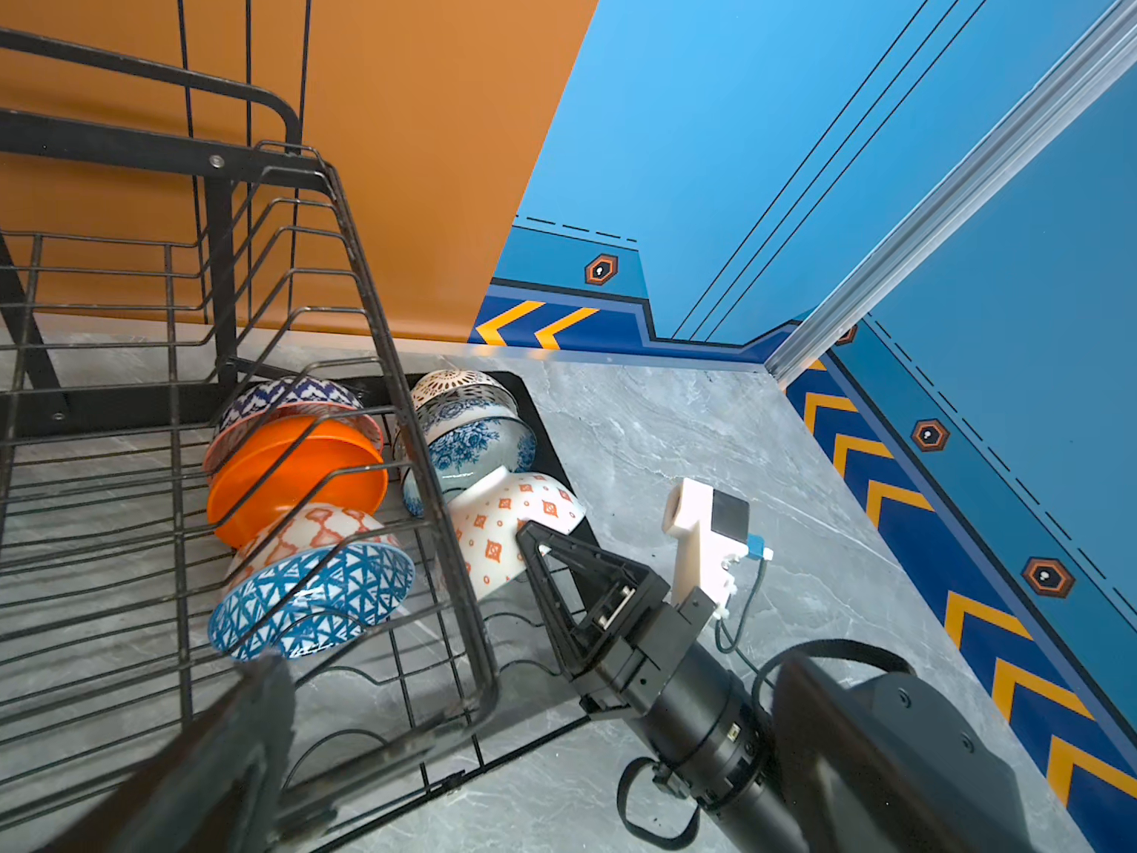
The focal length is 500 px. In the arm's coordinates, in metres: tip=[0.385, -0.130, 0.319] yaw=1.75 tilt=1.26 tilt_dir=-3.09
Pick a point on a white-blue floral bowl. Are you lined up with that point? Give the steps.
White-blue floral bowl: at (487, 443)
Going straight down, the gripper lands at: (332, 844)
Gap right in the image ≈ 0.060 m
Gap up in the image ≈ 0.266 m
Image right, in the arm's axes = (cos(yaw), sin(yaw)) = (cos(1.75), sin(1.75)) = (-0.178, 0.984)
Image up, in the arm's axes = (-sin(yaw), cos(yaw)) = (-0.984, -0.178)
Move = gap right * image right + gap up * image up = 0.060 * (-0.178, 0.984) + 0.266 * (-0.984, -0.178) = (-0.272, 0.012) m
Goal = tip + move = (0.385, -0.130) + (-0.272, 0.012) = (0.113, -0.118) m
Distance to move = sqrt((-0.272)^2 + 0.012^2) = 0.272 m
Lined up (within 0.02 m)? 0.272 >= 0.02, so no
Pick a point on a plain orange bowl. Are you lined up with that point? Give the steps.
Plain orange bowl: at (334, 449)
Going straight down, the gripper lands at: (332, 844)
Gap right in the image ≈ -0.060 m
Gap up in the image ≈ 0.180 m
Image right, in the arm's axes = (cos(yaw), sin(yaw)) = (cos(1.75), sin(1.75)) = (-0.178, 0.984)
Image up, in the arm's axes = (-sin(yaw), cos(yaw)) = (-0.984, -0.178)
Move = gap right * image right + gap up * image up = -0.060 * (-0.178, 0.984) + 0.180 * (-0.984, -0.178) = (-0.166, -0.091) m
Goal = tip + move = (0.385, -0.130) + (-0.166, -0.091) = (0.219, -0.221) m
Distance to move = sqrt((-0.166)^2 + (-0.091)^2) = 0.189 m
Lined up (within 0.02 m)? 0.189 >= 0.02, so no
